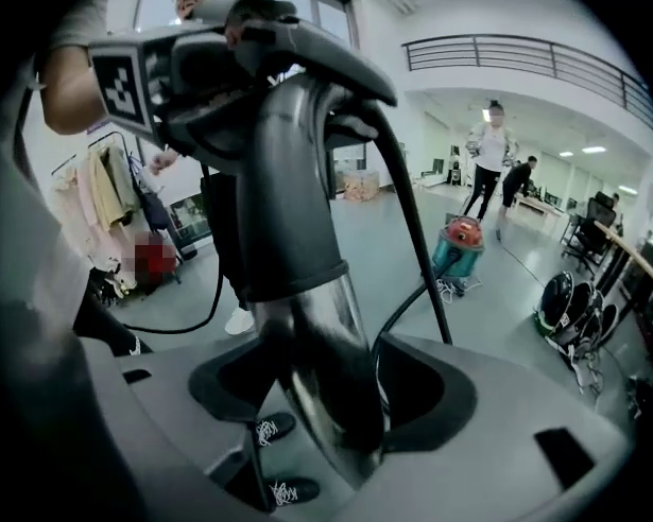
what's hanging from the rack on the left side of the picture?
those are clothes hanging on the rack.

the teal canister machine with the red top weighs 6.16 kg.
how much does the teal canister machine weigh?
it weighs 6.16 kg.

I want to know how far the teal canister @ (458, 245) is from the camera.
About 0.84 metres from the camera.

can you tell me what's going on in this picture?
it's a wide fisheye view past a dark and silver tube-shaped piece of equipment into a bright office-like room with a few people, a clothes rack, a teal and red canister machine and some desk chairs.

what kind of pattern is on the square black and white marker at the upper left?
checkered

